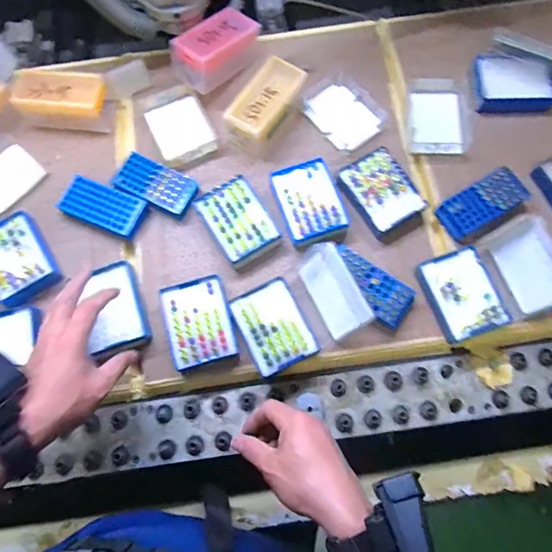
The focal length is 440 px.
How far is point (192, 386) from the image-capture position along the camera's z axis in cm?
55.0

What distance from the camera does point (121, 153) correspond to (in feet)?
2.127

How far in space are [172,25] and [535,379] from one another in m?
0.690

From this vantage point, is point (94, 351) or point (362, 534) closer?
point (362, 534)

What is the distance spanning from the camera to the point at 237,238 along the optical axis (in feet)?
1.865

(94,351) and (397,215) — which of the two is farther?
(397,215)

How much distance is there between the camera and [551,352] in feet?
1.794

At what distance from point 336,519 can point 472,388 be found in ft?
0.921

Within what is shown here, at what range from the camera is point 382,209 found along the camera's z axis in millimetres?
579

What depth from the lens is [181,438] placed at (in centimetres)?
53.6

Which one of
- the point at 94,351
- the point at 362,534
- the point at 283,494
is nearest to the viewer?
the point at 362,534

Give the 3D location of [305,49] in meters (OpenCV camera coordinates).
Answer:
(0.046, -0.351, 0.674)

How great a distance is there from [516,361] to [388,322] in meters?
0.171

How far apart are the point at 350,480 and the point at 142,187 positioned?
44.6cm

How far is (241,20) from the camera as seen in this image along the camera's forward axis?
0.636 m

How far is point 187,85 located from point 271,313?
0.361 meters

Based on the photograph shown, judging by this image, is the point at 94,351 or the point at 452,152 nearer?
the point at 94,351

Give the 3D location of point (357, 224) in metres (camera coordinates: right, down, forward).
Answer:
(0.111, -0.070, 0.591)

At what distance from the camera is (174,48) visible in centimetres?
60.0

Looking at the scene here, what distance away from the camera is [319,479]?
0.384 meters

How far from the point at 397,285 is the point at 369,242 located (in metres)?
0.075

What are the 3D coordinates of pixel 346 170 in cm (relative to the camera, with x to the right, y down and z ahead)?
(9.5, -14.2, 58.7)

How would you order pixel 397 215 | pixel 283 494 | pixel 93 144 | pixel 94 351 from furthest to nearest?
pixel 93 144
pixel 397 215
pixel 94 351
pixel 283 494
